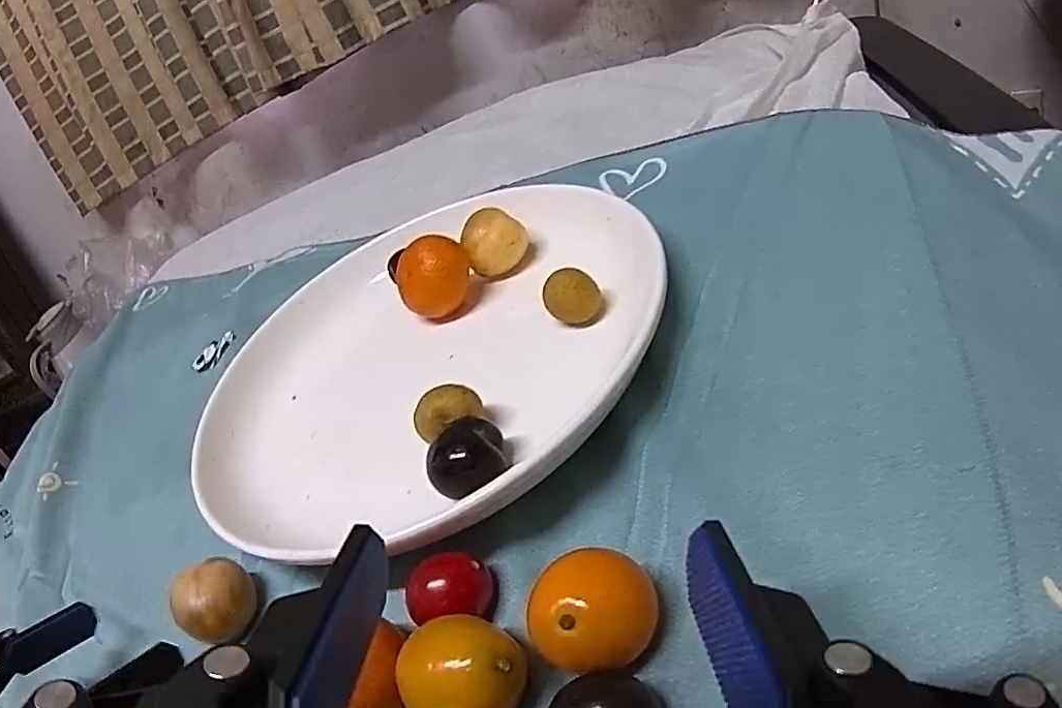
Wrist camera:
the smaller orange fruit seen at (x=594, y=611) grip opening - 4 cm.
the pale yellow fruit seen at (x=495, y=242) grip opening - 4 cm.
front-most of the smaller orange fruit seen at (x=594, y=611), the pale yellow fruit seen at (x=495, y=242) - The smaller orange fruit.
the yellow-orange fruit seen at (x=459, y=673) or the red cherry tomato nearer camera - The yellow-orange fruit.
